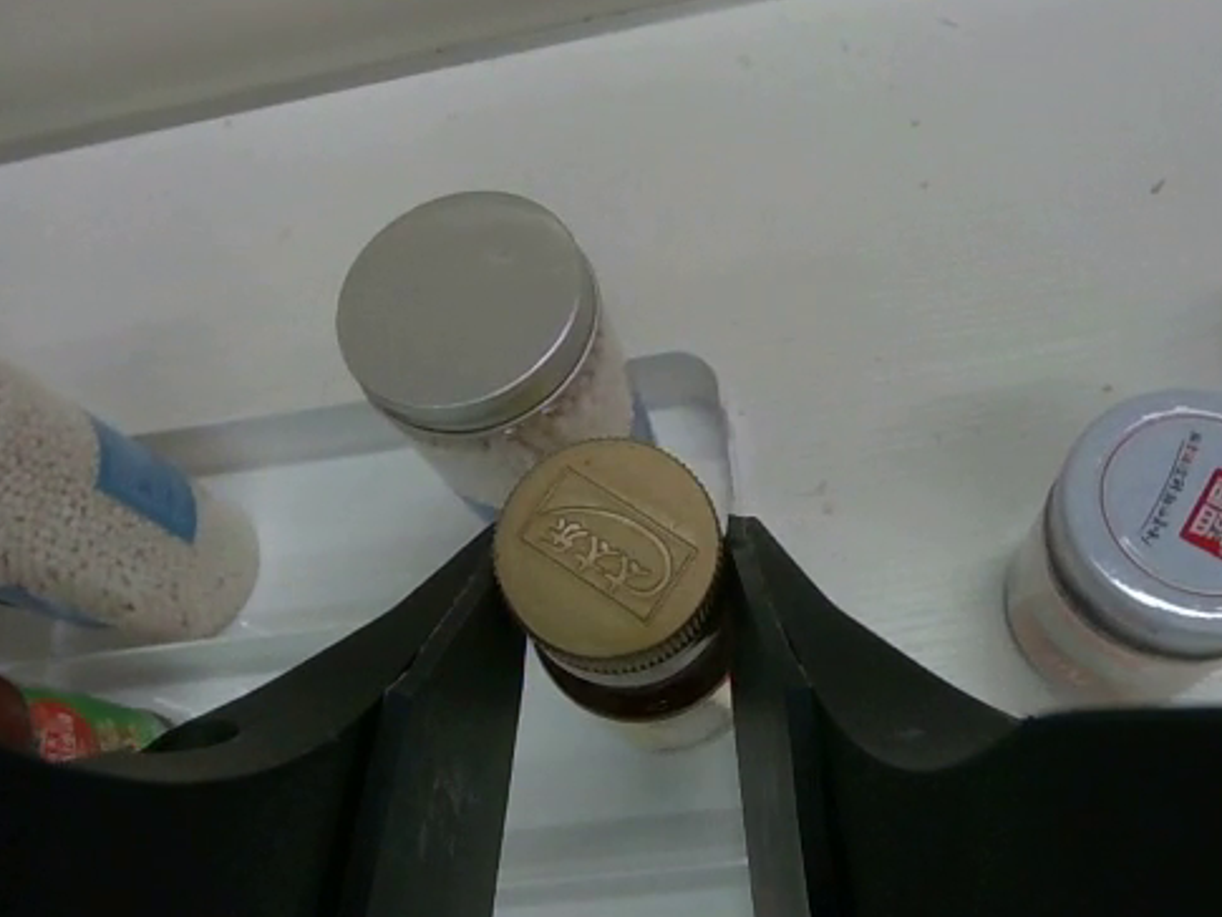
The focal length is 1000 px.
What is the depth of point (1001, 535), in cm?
32.7
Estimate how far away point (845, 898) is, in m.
0.061
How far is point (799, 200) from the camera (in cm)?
40.0
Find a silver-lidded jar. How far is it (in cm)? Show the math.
Location: (472, 331)
Opposite edges: (371, 399), (598, 289)
Size in the image = sqrt((598 - 371)**2 + (399 - 289)**2) = 252 px
Actual size ~ 5.5 cm
Distance = focal length * actual size / size in the image = 1000 * 5.5 / 252 = 21.8 cm
